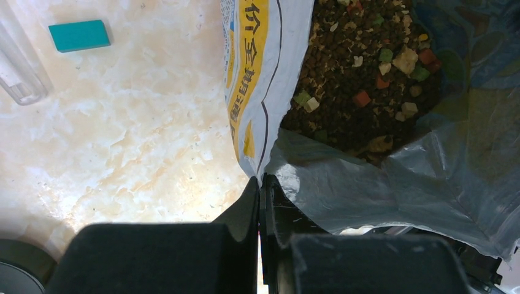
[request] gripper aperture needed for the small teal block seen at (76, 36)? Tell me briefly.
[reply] To fit around the small teal block seen at (76, 36), the fingers should spread 1.1 inches.
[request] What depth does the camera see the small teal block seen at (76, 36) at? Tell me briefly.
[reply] The depth of the small teal block seen at (76, 36) is 11.0 inches.
